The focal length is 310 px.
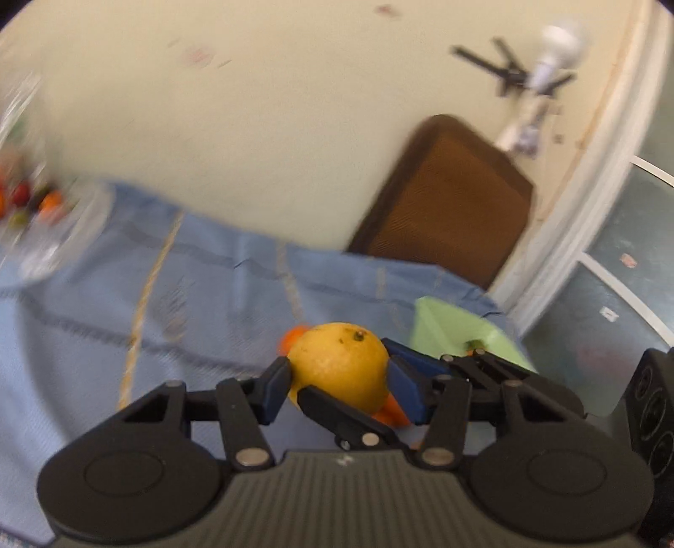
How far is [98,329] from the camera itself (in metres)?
0.175

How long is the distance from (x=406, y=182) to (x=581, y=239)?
0.441m

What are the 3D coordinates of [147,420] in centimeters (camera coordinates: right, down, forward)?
(-5.8, 3.8, 7.3)

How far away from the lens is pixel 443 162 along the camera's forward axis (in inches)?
17.40

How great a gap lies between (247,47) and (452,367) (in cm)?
41.0

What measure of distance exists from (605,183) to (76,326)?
0.897 metres

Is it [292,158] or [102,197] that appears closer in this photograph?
[102,197]

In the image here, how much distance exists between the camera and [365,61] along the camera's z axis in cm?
34.3

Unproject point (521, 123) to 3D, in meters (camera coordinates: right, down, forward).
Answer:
(0.299, -0.281, 0.416)

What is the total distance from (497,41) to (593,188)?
0.416 metres

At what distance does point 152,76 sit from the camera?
0.880 ft

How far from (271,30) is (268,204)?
250 mm

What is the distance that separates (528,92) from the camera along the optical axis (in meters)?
0.404

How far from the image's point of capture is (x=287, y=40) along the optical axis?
29.9 cm

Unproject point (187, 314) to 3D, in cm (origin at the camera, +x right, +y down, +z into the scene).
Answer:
(-13.3, 2.1, 24.2)

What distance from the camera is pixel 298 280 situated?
0.397 meters

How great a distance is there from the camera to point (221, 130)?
0.347 meters

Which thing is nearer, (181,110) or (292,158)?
(181,110)

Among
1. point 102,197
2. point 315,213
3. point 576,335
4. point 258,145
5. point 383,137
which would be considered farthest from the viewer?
point 576,335

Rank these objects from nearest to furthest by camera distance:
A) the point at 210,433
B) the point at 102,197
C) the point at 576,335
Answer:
the point at 210,433 < the point at 102,197 < the point at 576,335

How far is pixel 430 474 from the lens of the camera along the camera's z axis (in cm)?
5.4

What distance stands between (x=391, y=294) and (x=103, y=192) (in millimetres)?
441

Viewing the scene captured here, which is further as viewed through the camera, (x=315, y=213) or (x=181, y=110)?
(x=315, y=213)
